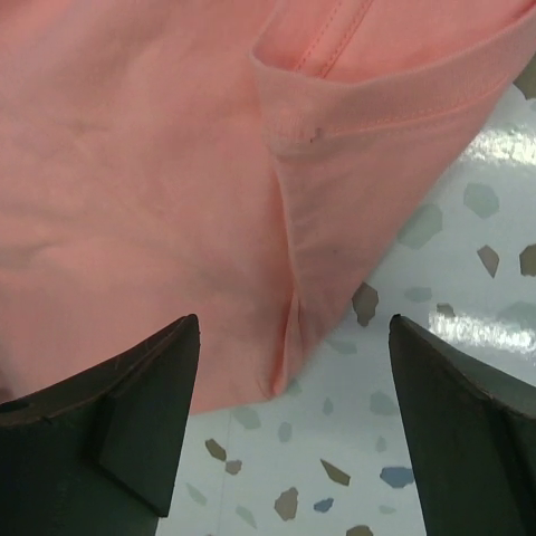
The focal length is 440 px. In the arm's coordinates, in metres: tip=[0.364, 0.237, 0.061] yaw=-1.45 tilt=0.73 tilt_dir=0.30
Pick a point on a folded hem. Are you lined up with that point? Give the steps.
Folded hem: pixel (294, 302)
Spot straight below the gripper: (307, 305)
Offset right in the picture ≈ -0.006 m
Offset up in the picture ≈ 0.002 m
Picture right, in the arm's axes = (cos(yaw), sin(yaw)) = (cos(-1.45), sin(-1.45)) = (0.121, -0.993)
Picture up, in the arm's axes = (-sin(yaw), cos(yaw)) = (0.993, 0.121)
Move = offset right * picture right + offset up * picture up = -0.006 * (0.121, -0.993) + 0.002 * (0.993, 0.121) = (0.001, 0.006) m
Target = tip + move = (0.364, 0.237) + (0.001, 0.006) = (0.365, 0.243) m
Distance to move = sqrt(0.001^2 + 0.006^2) = 0.006 m
Lined up (within 0.02 m)? 0.006 < 0.02, so yes
